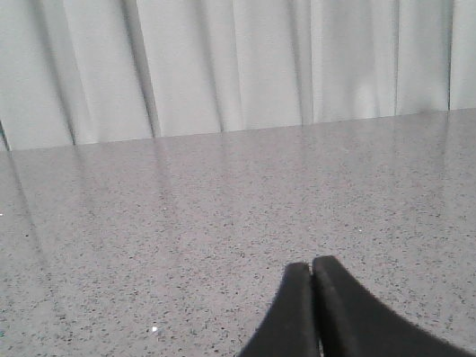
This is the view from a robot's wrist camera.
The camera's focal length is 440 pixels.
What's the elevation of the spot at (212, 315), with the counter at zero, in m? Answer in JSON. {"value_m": 0.000}
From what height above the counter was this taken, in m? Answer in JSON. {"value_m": 0.180}
